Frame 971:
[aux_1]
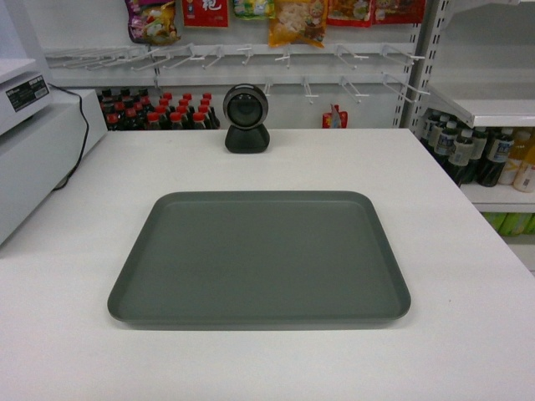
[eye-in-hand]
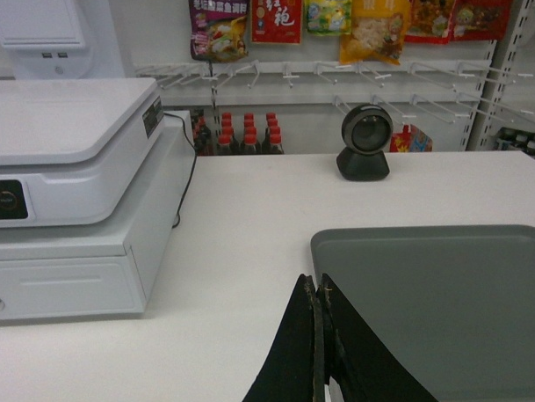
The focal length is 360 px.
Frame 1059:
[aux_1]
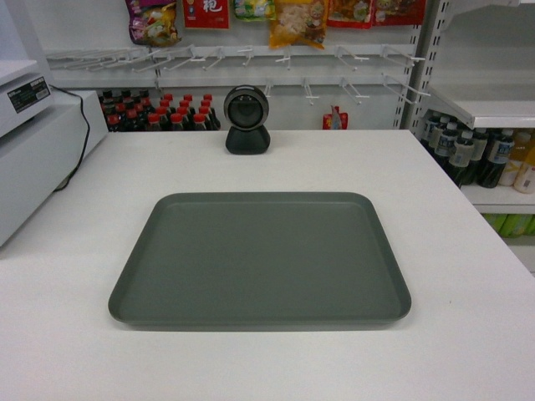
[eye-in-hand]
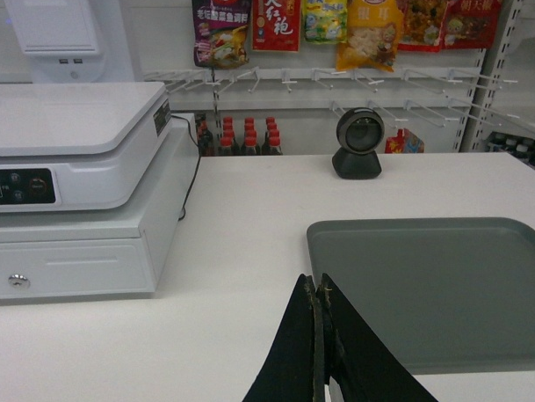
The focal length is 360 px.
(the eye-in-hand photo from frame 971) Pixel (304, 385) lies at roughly 2.5 in from the camera.
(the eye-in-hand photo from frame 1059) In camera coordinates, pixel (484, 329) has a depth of 14.7 in.
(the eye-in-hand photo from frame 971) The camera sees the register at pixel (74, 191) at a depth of 12.3 in.
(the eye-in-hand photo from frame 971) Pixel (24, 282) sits 13.6 in from the camera.
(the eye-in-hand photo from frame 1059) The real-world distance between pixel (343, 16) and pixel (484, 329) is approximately 36.8 in.
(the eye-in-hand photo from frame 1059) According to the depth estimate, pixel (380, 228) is 21.1 in from the camera.
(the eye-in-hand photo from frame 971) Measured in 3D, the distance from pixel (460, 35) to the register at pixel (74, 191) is 44.5 in.
